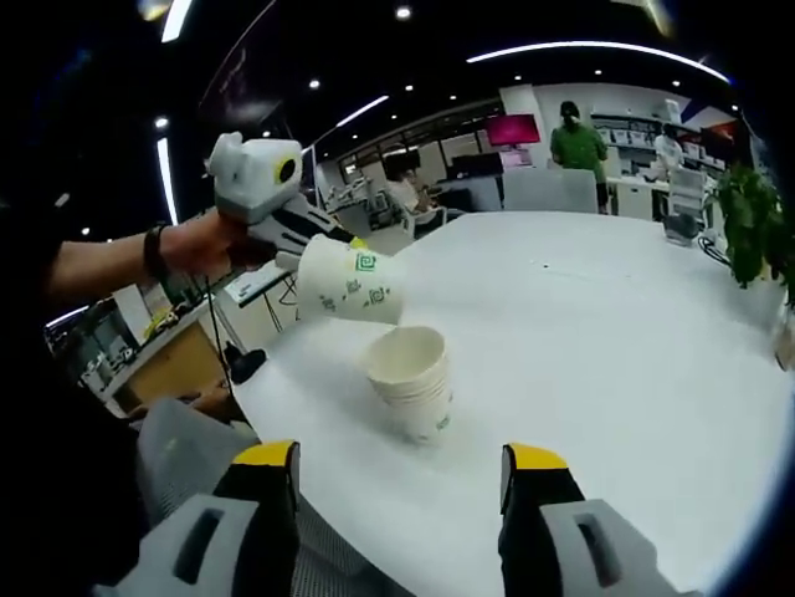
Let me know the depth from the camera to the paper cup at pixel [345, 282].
0.195 m
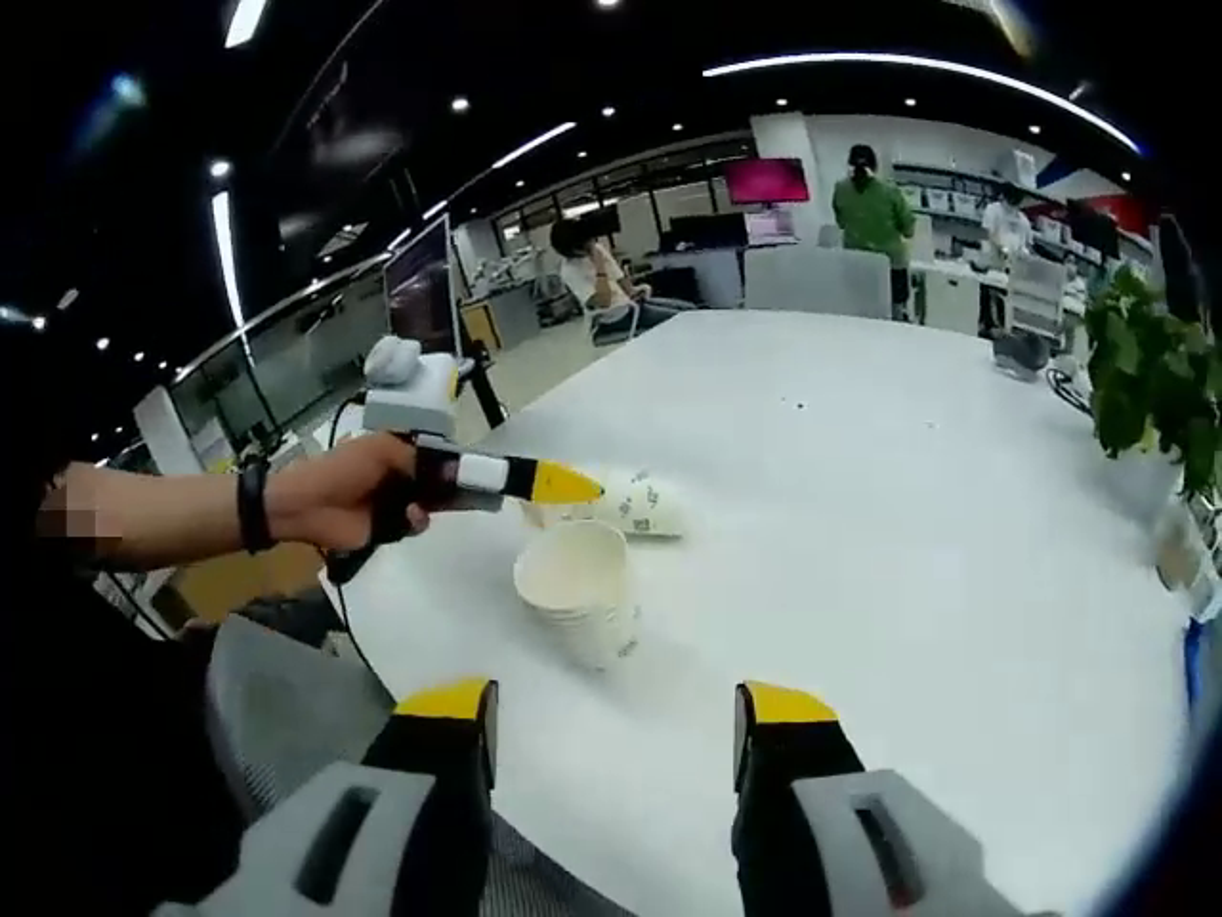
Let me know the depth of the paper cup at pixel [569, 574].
0.268 m
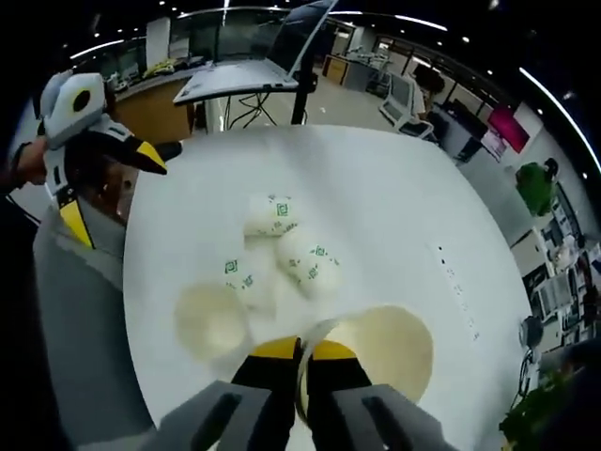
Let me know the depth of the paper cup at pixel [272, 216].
0.266 m
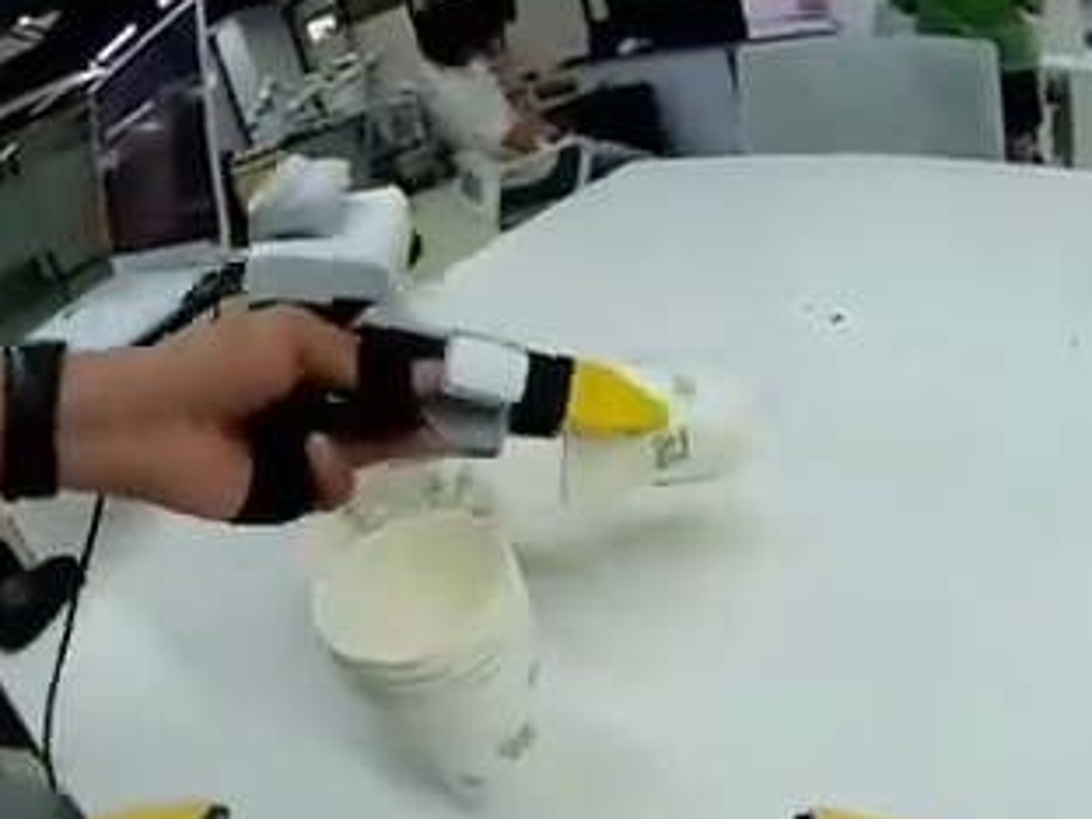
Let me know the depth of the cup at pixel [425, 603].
0.270 m
